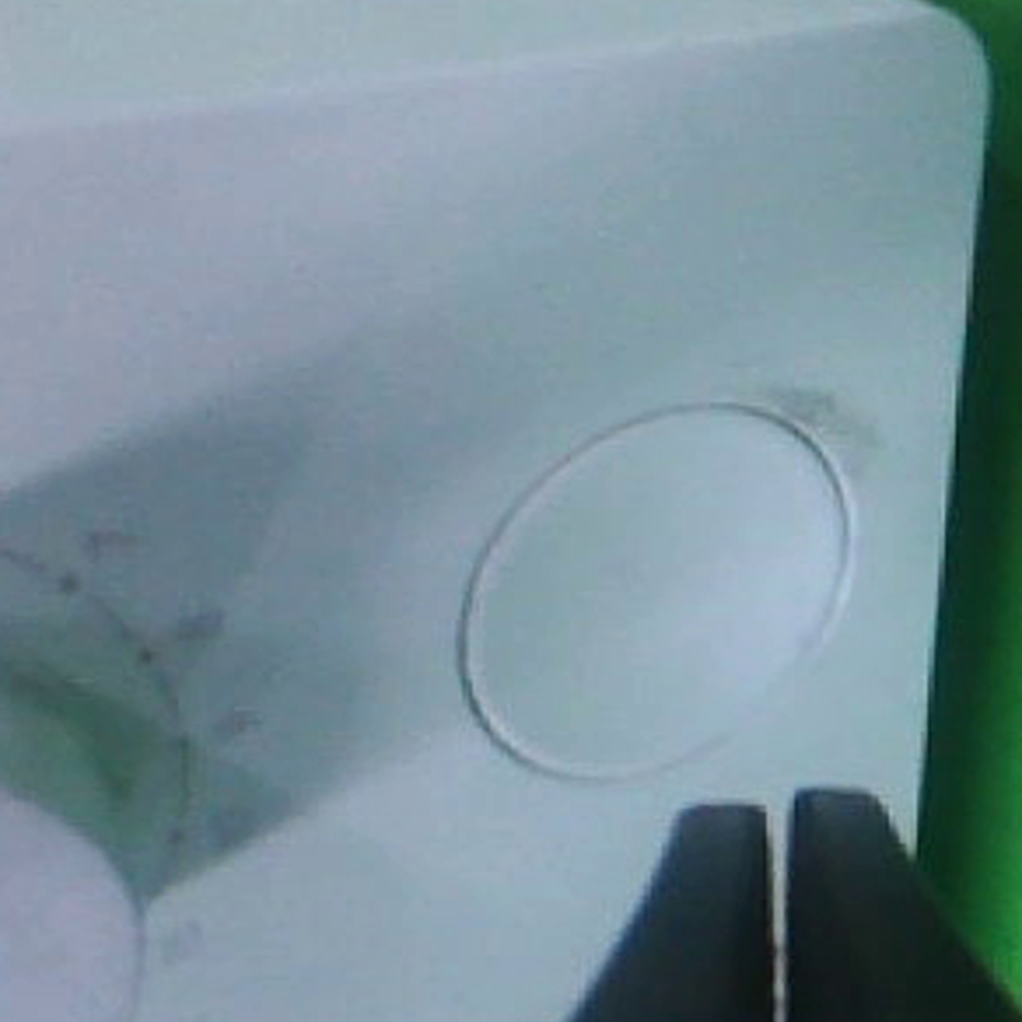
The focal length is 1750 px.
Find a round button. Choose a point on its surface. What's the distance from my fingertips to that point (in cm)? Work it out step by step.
Where the fingertips would meet: pixel (742, 928), depth ≈ 12.0 cm
Round button: pixel (659, 589), depth ≈ 13.9 cm
Forward = object depth - fingertip depth = 13.9 - 12.0 = 1.9 cm
Right of the fingertips ≈ -0.7 cm
Down from the fingertips ≈ -2.2 cm
Distance = √(forward² + right² + down²) = √(1.9² + (-0.7)² + (-2.2)²) = 3.0 cm
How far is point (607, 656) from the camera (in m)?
0.14
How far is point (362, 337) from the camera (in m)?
0.12
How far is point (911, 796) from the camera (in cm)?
16.6
